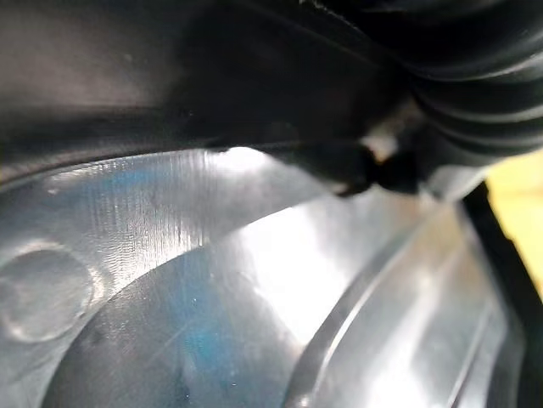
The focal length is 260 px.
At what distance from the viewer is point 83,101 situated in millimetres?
53

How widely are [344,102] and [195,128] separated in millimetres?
48

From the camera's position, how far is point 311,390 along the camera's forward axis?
82 millimetres

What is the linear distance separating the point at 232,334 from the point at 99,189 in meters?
0.051

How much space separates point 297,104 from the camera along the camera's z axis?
8.0 centimetres

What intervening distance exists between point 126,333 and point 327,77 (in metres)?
0.085

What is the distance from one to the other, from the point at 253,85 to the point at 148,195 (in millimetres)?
40

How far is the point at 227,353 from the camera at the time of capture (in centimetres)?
7.3

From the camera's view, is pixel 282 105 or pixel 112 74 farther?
pixel 282 105

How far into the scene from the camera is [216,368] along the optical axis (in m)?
0.070

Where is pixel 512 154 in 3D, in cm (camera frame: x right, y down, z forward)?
(6.5, -1.6, 7.3)

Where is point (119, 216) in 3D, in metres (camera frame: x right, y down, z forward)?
(-0.039, 0.001, 0.063)

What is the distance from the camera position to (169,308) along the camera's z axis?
6.7cm

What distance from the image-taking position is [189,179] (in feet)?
0.236

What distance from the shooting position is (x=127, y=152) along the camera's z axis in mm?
64

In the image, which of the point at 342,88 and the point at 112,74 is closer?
the point at 112,74

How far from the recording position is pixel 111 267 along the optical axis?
62 millimetres

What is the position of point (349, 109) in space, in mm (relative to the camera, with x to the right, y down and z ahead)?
(24, -34, 88)

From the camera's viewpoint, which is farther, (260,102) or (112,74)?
(260,102)

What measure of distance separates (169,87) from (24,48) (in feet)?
0.081

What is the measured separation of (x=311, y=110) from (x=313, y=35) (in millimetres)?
24
